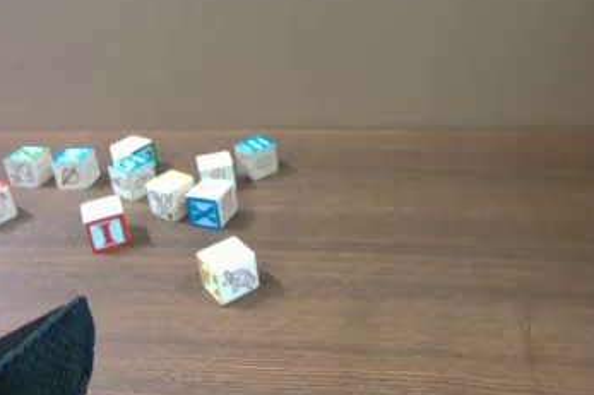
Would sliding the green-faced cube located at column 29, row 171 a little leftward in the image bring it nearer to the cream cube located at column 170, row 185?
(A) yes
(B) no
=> (B)
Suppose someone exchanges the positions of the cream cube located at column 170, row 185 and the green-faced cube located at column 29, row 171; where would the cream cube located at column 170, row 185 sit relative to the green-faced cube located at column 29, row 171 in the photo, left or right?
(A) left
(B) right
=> (A)
